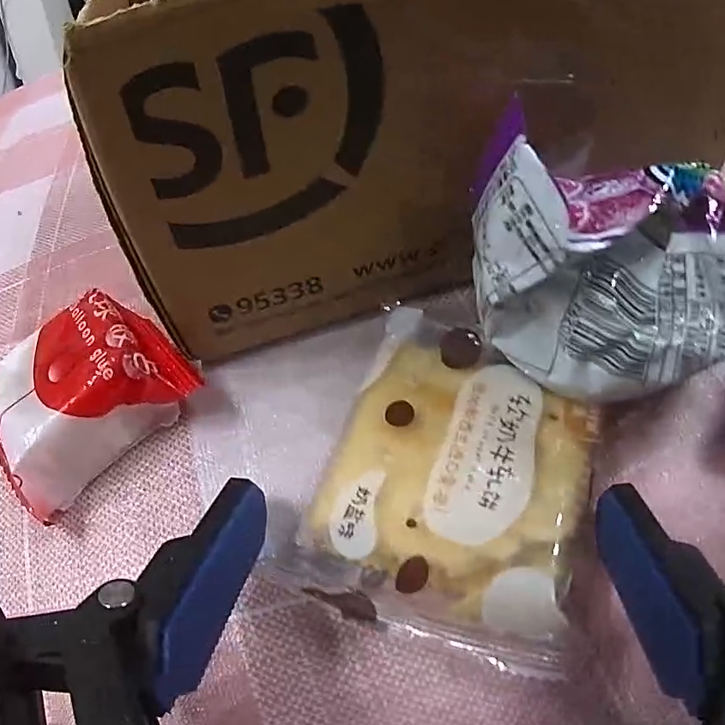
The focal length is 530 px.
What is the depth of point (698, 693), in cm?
5.2
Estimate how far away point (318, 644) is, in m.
0.103
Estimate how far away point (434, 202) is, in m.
0.134
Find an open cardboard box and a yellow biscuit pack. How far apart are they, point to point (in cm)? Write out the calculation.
Open cardboard box: pixel (357, 152), depth: about 11.5 cm
Yellow biscuit pack: pixel (452, 486), depth: about 10.7 cm
Offset across the image: about 7.7 cm
Depth offset = 11.5 - 10.7 = 0.8 cm
Distance = sqrt(offset across the image^2 + depth offset^2) = sqrt(7.7^2 + 0.8^2) = 7.7 cm
